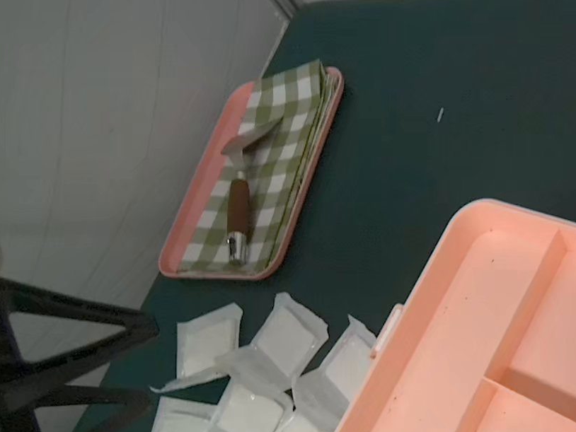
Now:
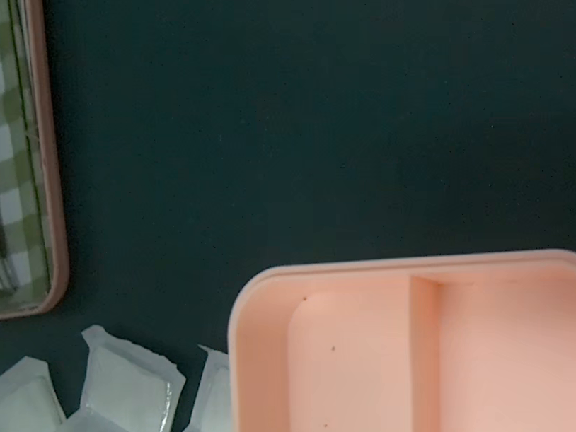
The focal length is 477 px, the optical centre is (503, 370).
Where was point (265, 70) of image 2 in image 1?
[445, 172]
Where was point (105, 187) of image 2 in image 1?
[325, 217]
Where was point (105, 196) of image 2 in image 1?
[323, 222]
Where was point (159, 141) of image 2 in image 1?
[368, 198]
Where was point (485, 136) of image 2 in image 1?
hidden
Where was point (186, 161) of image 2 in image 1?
[380, 212]
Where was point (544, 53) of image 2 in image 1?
out of view
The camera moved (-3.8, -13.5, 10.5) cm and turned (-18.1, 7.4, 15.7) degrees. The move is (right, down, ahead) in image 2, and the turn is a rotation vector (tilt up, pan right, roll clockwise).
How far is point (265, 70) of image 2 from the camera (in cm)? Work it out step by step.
In image 1: (445, 172)
Lens distortion: small, but non-square pixels can throw off triangulation
Depth ≈ 34.3 cm
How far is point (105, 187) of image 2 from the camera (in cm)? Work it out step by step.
In image 1: (325, 217)
Lens distortion: small, but non-square pixels can throw off triangulation
Depth ≈ 38.6 cm
